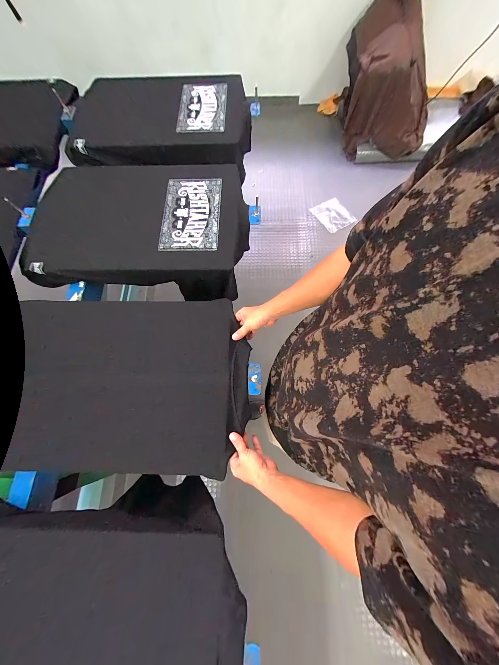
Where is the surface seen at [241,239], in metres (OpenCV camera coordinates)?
(-0.026, -0.313, 0.709)

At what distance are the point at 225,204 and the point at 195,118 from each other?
33.2 centimetres

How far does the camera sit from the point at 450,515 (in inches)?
4.91

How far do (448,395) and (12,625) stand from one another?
0.73m

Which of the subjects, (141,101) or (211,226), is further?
(141,101)

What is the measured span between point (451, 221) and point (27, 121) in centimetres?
116.4

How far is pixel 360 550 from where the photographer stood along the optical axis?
237 millimetres

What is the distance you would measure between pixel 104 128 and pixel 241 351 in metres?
1.02

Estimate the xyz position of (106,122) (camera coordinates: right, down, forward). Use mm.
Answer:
(-548, -806, 812)

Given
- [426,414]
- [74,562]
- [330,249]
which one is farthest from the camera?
[330,249]

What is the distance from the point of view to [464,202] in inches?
6.01

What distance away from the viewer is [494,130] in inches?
5.82

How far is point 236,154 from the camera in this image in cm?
80.6

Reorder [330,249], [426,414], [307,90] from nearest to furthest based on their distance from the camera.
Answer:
[426,414] < [330,249] < [307,90]

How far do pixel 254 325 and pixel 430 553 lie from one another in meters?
0.43

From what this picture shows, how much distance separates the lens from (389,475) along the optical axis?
0.550 ft

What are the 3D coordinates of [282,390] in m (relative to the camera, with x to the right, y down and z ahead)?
(0.068, 0.120, 0.435)

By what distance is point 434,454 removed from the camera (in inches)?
5.24

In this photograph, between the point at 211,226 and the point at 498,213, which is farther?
the point at 211,226

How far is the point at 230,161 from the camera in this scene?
2.723 ft

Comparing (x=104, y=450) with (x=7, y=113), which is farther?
(x=7, y=113)

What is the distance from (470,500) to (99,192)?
1.06 m

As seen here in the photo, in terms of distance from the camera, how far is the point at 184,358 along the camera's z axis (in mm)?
526
